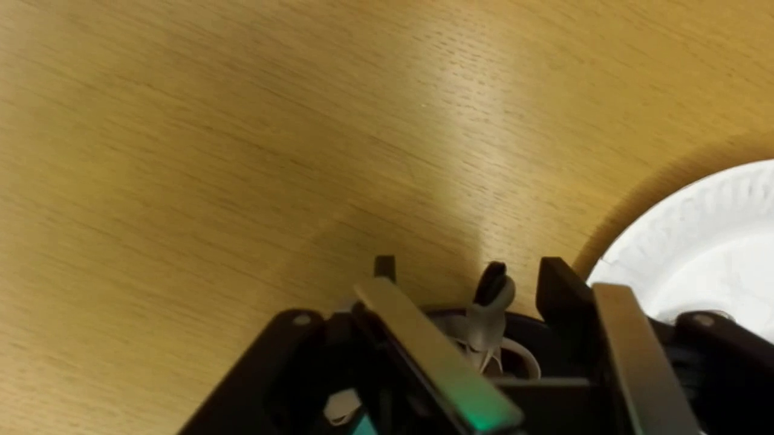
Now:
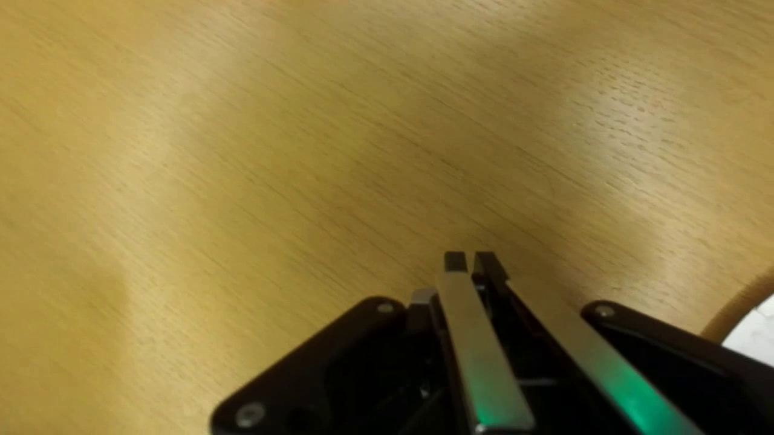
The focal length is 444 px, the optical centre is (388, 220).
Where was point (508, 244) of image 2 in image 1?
[379, 239]
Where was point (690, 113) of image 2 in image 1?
[525, 82]
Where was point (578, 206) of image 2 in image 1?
[439, 188]
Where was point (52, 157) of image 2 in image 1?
out of view
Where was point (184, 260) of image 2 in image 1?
out of view
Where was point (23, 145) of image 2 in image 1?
out of view
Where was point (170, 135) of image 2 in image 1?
out of view
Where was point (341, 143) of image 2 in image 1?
[166, 157]
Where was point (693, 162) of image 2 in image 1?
[534, 130]
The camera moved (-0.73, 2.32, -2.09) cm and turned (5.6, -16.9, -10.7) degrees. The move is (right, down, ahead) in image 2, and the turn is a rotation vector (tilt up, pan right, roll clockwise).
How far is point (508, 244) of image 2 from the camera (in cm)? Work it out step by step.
In image 1: (379, 239)
Lens distortion: small
With the camera's turn undone = (379, 239) rotated by (-5.6, 16.9, 10.7) degrees = (505, 295)
Disparity in y = 295 − 244 = 51 px
Pixels from centre = 295 − 220 = 75 px
Depth = (focal length × move down − pixels from centre × move ahead) ÷ disparity = (444 × 2.32 − 75 × (-2.09)) ÷ 51 = (1030.08 − (-156.75)) ÷ 51 = 1186.83 ÷ 51 = 23.3 cm
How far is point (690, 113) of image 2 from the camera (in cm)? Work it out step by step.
In image 1: (525, 82)
Lens distortion: small
With the camera's turn undone = (525, 82) rotated by (-5.6, 16.9, 10.7) degrees = (706, 155)
Disparity in y = 155 − 113 = 42 px
Pixels from centre = 155 − 220 = -65 px
Depth = (focal length × move down − pixels from centre × move ahead) ÷ disparity = (444 × 2.32 − (-65) × (-2.09)) ÷ 42 = (1030.08 − 135.85) ÷ 42 = 894.23 ÷ 42 = 21.3 cm
